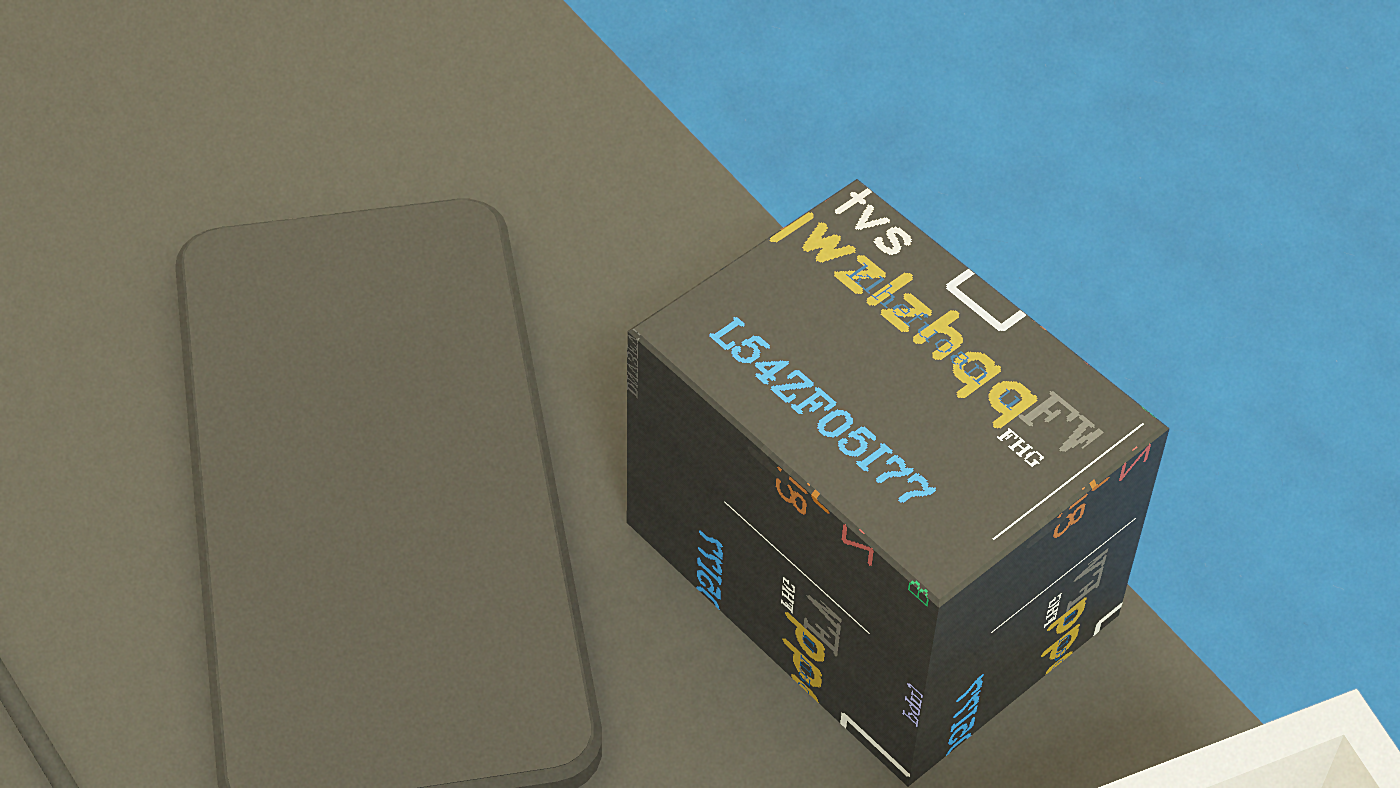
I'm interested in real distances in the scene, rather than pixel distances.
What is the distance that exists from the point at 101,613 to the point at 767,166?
3.782 ft

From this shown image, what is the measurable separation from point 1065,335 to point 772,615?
3.556 feet

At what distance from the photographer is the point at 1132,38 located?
5.566 ft

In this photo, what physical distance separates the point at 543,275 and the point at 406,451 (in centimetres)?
5.9

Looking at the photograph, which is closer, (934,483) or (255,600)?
(934,483)

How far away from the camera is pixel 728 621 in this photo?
49.2 centimetres

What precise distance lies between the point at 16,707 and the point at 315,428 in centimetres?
7.9

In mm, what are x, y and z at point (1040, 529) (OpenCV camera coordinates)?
(57, 23, 434)

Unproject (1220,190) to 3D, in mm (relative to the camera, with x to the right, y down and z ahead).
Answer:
(325, -127, 1613)

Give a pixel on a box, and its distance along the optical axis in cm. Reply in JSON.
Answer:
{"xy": [885, 474], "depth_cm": 43.9}

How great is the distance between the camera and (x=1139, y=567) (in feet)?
4.704

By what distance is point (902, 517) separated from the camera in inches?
17.08

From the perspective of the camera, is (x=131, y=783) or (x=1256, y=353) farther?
(x=1256, y=353)

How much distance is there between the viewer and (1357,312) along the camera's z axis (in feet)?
5.097

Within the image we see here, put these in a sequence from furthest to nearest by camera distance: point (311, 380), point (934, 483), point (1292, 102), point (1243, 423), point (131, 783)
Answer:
point (1292, 102) → point (1243, 423) → point (311, 380) → point (131, 783) → point (934, 483)

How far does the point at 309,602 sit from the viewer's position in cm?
48.2

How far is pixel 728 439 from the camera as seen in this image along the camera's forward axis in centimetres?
45.1

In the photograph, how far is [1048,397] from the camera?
451 mm
